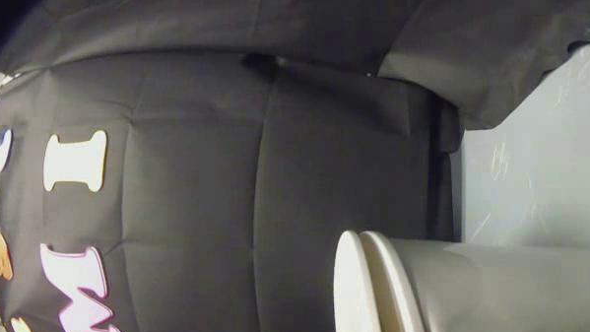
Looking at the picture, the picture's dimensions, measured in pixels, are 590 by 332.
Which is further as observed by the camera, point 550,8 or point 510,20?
point 510,20

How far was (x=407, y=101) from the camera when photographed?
77.1cm

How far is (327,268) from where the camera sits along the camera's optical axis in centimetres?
69.2

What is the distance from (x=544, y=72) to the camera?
0.45 meters

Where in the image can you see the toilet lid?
(353, 311)

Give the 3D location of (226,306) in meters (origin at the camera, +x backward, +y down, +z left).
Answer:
(-0.692, 0.355, 0.189)

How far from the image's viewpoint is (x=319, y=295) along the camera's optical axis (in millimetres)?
686

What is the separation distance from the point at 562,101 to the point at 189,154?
760 millimetres

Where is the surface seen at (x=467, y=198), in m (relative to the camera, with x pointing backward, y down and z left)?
(-0.716, 0.086, -0.425)

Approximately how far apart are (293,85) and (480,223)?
1.903 feet

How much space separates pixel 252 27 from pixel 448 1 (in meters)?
0.40

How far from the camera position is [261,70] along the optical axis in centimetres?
78.5

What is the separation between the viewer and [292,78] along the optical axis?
0.78m

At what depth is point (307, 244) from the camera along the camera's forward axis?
27.59 inches

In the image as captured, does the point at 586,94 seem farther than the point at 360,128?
No

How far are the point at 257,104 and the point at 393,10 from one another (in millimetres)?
379

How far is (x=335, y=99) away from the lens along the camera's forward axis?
2.527 ft

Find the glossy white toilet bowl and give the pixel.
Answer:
[557, 319]

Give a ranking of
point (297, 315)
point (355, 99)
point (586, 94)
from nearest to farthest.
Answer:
point (586, 94) < point (297, 315) < point (355, 99)
